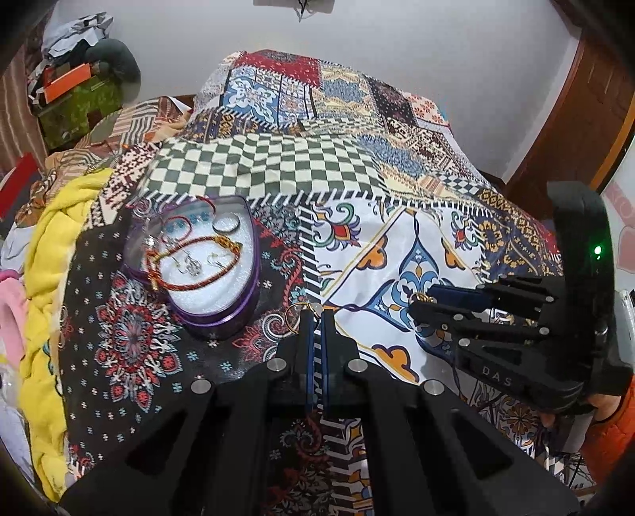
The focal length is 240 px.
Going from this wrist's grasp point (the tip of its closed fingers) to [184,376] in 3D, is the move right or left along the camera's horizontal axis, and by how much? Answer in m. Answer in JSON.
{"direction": "left", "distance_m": 0.079}

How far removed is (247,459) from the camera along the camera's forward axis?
40mm

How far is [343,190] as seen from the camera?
21.6cm

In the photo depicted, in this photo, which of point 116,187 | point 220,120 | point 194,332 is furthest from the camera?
point 220,120

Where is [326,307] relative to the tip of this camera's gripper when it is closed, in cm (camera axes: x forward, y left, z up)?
(3.7, -0.5, -0.1)

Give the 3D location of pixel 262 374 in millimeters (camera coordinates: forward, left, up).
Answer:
(74, 19, -40)

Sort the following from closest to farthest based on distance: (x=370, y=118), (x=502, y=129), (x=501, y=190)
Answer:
(x=370, y=118)
(x=502, y=129)
(x=501, y=190)

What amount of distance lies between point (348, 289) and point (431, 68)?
1624 mm

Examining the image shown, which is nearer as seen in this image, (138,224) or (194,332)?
(194,332)

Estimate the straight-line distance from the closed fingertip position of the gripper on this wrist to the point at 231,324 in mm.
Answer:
51

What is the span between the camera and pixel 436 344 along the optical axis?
16.4cm

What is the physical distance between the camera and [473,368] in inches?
4.13

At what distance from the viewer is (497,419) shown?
0.410 ft

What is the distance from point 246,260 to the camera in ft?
0.47

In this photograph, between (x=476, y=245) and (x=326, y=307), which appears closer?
(x=326, y=307)

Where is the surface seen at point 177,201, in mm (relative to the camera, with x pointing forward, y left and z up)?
(190, 127, 49)

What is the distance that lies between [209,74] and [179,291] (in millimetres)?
1496

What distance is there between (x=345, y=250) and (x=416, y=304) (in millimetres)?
73

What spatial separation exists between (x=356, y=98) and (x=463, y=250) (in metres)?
0.53

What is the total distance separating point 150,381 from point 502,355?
0.21 meters

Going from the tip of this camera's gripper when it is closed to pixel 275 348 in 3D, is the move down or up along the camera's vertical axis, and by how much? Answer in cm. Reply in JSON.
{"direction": "down", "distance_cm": 2.4}

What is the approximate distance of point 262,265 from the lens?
0.18m

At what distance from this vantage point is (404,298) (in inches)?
7.48

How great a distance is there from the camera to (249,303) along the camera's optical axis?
14.1 centimetres

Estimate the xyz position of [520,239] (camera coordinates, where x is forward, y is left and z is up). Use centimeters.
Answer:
(23.3, -26.0, 2.1)

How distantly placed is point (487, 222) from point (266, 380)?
0.30m

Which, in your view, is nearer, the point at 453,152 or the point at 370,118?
the point at 370,118
